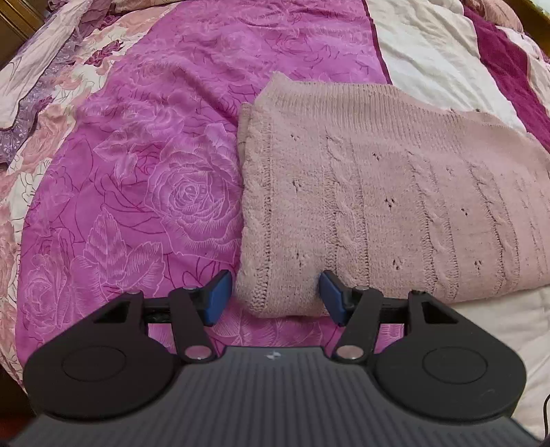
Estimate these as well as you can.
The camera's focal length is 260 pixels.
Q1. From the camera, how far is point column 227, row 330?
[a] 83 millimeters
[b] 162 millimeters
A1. b

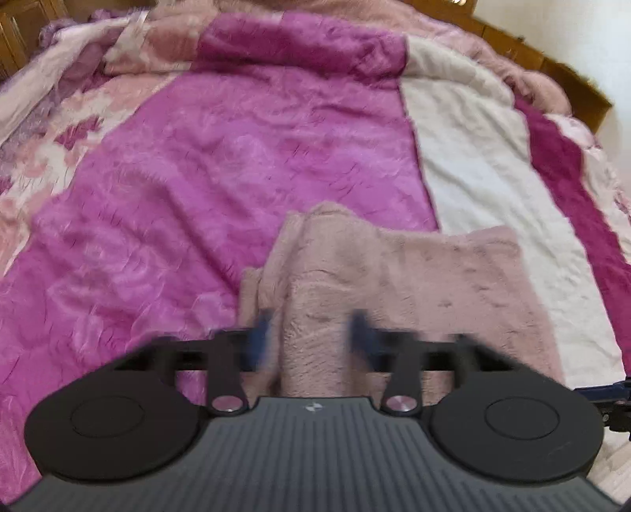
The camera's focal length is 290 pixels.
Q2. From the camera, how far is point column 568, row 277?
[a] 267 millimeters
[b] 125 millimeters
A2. a

